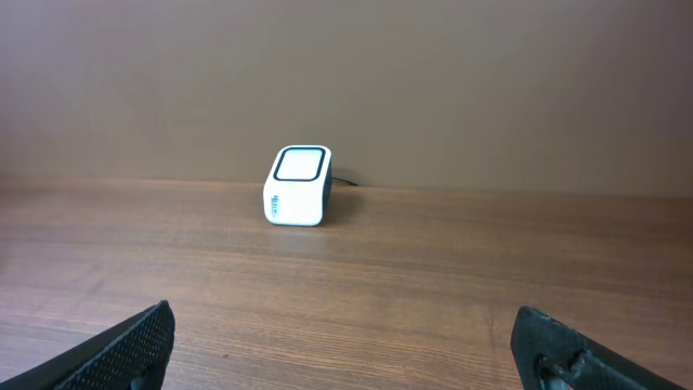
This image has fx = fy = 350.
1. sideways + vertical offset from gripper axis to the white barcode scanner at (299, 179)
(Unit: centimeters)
Left 6.8 cm, down 12.6 cm.
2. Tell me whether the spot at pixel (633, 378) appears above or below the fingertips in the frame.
Below.
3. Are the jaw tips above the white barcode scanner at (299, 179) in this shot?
No.
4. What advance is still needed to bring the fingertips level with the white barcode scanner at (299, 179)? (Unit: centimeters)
Approx. 41.2 cm.
